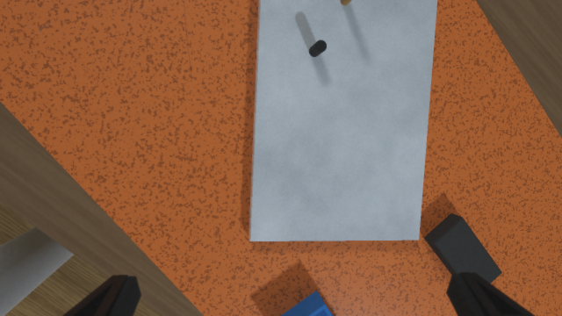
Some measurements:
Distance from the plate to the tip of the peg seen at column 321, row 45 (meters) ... 0.015m
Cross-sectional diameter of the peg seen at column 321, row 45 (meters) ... 0.007m
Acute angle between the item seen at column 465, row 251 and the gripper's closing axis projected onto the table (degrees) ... 51°
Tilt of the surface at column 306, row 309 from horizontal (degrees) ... 90°
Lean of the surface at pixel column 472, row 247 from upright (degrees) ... 90°
